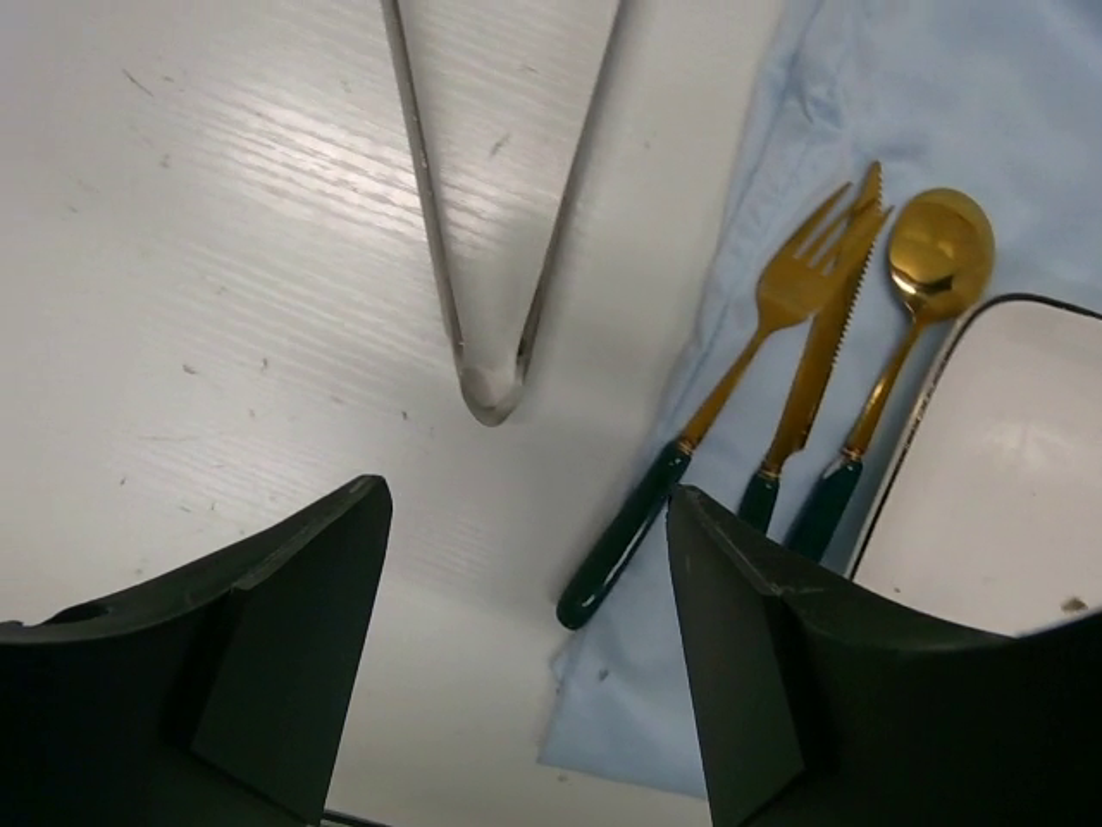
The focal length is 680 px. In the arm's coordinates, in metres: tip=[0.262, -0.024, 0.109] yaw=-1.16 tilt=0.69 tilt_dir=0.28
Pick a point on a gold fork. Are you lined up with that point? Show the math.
Gold fork: at (796, 288)
Spot straight below the gripper: (506, 413)
Error right in the picture ≈ 0.099 m
Error up in the picture ≈ 0.045 m
Picture right, in the arm's axes = (cos(yaw), sin(yaw)) = (cos(-1.16), sin(-1.16)) = (0.399, -0.917)
Picture up, in the arm's axes = (-sin(yaw), cos(yaw)) = (0.917, 0.399)
Move = error right × picture right + error up × picture up = 0.099 × (0.399, -0.917) + 0.045 × (0.917, 0.399) = (0.081, -0.073) m
Goal = tip + move = (0.262, -0.024) + (0.081, -0.073) = (0.343, -0.097) m
Length of the move = √(0.081² + (-0.073)²) = 0.109 m
Lined up (within 0.02 m)? 0.109 ≥ 0.02, so no
